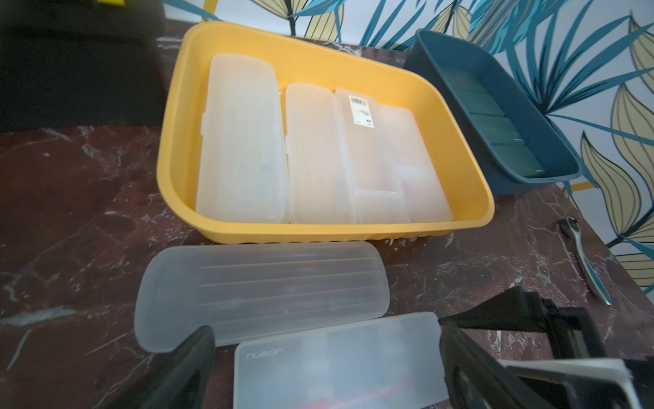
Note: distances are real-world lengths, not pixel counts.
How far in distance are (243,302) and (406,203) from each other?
0.694ft

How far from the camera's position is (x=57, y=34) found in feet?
0.515

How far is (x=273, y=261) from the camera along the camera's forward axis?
22.0 centimetres

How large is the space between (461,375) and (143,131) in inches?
12.90

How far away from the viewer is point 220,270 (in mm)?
200

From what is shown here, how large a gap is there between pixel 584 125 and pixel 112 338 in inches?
33.40

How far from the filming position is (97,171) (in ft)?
0.713

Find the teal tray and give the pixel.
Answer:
(552, 148)

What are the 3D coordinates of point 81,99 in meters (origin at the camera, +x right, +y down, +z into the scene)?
(-0.218, -0.087, 0.203)

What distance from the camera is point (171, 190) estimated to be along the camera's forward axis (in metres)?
0.160

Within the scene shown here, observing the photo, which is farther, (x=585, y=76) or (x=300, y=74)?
(x=585, y=76)

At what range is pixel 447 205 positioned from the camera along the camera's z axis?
31.0 cm

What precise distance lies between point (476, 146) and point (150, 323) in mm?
439

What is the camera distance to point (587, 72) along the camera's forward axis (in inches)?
19.30

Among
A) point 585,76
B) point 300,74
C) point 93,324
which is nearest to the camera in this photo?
point 93,324

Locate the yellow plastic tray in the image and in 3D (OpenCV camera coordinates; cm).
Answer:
(176, 142), at (-12.1, -4.6, 18.5)

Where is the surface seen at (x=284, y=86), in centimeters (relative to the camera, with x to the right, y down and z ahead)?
(-6.0, -15.6, 32.7)

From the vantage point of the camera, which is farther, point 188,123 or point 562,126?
point 562,126

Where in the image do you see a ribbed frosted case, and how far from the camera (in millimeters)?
(261, 286), 206 millimeters

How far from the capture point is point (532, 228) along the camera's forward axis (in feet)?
1.346
